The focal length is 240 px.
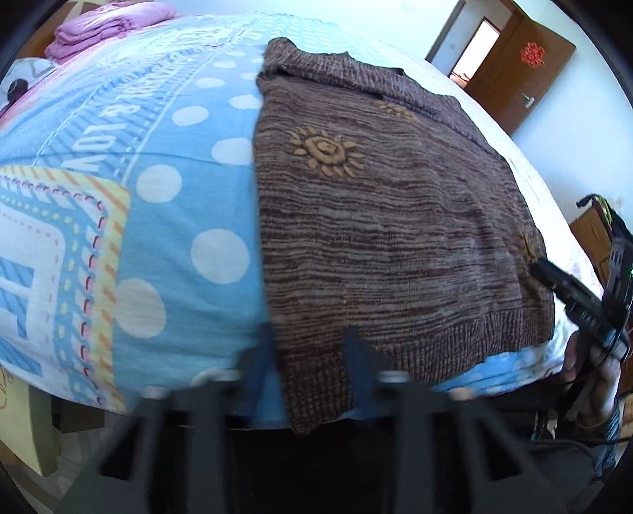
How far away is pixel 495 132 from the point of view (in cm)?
46.2

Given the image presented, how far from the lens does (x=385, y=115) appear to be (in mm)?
214

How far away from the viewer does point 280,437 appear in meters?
0.103

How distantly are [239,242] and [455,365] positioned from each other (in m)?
0.167

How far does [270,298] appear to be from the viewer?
0.376 feet

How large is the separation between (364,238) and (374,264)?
0.017m

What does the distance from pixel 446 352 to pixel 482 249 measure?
0.096 m

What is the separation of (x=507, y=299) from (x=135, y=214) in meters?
0.286

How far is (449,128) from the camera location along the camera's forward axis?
26.8 cm

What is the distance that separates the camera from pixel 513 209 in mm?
224

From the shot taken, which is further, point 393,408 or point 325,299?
point 325,299

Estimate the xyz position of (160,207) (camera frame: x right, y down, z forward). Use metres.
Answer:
(-0.082, -0.034, 0.112)

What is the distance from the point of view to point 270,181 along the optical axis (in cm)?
13.5

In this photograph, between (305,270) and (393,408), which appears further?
(305,270)

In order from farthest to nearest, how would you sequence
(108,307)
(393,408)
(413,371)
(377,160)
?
(377,160), (413,371), (108,307), (393,408)

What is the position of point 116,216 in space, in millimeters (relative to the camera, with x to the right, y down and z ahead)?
(-109, -29, 102)

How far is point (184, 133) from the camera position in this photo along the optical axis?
0.446 ft

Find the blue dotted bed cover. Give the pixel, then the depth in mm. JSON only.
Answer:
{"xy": [158, 178], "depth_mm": 118}
